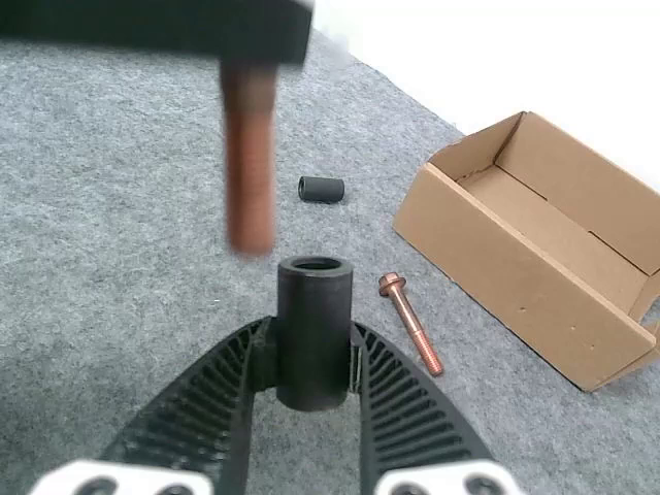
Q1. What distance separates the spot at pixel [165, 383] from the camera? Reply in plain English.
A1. Close to 0.245 m.

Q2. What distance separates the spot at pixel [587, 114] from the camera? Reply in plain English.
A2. Maybe 0.446 m.

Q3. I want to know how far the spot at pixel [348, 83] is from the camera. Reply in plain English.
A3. Its depth is about 0.508 m.

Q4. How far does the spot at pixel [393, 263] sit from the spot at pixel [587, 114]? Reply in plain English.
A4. Estimated: 0.259 m.

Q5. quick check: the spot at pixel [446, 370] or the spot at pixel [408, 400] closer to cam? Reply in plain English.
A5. Pretty sure it's the spot at pixel [408, 400].

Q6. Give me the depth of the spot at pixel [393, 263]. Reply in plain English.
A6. I'd estimate 0.347 m.

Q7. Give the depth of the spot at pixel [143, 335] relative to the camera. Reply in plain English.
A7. That's 0.258 m.

